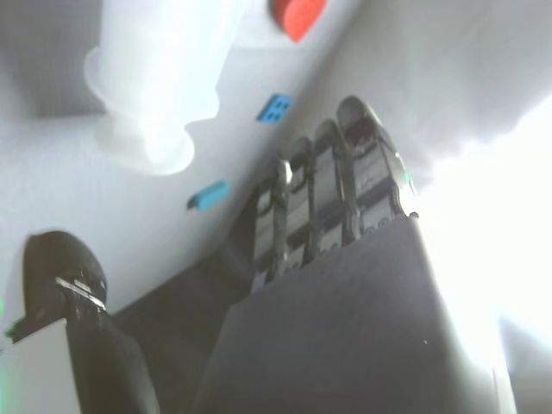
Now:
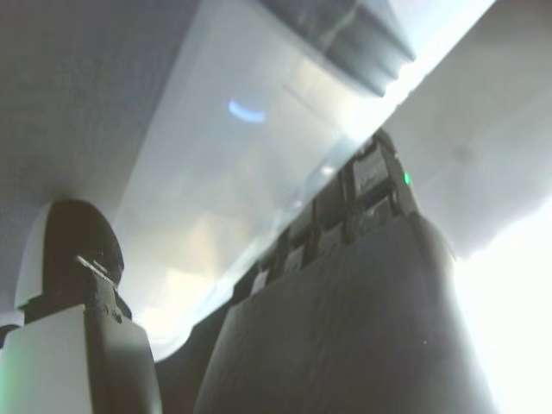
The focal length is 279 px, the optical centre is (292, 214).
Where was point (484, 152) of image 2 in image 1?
[507, 14]
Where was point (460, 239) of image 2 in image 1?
[481, 121]
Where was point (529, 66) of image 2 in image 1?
out of view
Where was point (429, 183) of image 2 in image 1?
[446, 59]
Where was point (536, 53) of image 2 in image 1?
out of view
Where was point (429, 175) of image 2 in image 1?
[447, 49]
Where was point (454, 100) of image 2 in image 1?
out of view
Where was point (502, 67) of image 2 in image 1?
out of view
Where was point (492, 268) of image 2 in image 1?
[518, 153]
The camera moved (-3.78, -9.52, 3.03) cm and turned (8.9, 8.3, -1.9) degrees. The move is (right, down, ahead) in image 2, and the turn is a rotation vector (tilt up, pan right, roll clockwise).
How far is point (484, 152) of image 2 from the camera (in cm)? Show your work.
Same point in image 1: (507, 14)
Lens distortion: too large to triangulate
Depth ≈ 36.4 cm
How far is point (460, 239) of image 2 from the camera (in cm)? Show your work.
Same point in image 1: (481, 121)
Lens distortion: small
With the camera's turn undone = (481, 121) rotated by (-8.9, -8.3, 1.9) degrees = (424, 177)
Disparity in y = 177 - 239 = -62 px
Pixels from centre = 177 - 214 = -37 px
Depth = (focal length · move down - pixels from centre · move ahead) / disparity = (279 · (-9.52) - (-37) · 3.03) / (-62) = (-2656.08 - (-112.11)) / (-62) = -2543.97 / (-62) = 41.0 cm
